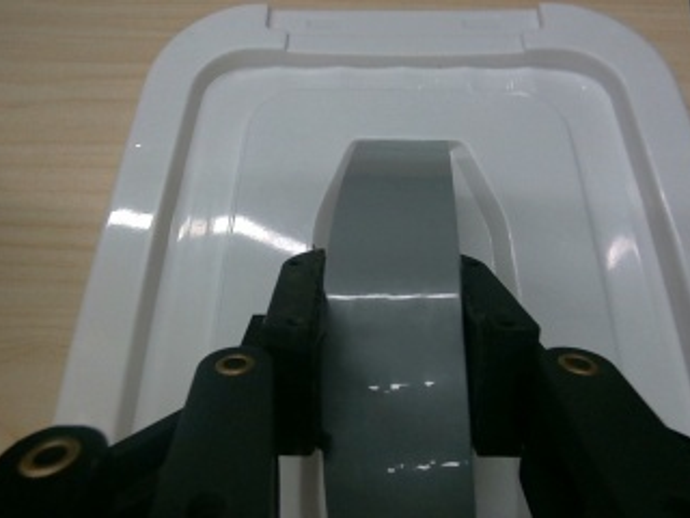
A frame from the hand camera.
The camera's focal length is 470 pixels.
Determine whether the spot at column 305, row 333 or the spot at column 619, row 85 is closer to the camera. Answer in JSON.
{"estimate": "spot at column 305, row 333"}
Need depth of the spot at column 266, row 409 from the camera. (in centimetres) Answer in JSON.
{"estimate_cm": 6.0}
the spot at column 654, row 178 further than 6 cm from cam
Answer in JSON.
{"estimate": true}
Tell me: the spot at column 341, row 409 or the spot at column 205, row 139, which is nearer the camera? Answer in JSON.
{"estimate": "spot at column 341, row 409"}
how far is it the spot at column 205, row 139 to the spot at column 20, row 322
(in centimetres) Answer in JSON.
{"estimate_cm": 8.1}
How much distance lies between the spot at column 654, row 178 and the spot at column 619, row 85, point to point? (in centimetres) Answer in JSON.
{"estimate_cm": 3.5}
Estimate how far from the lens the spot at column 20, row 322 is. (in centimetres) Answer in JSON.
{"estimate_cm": 14.1}
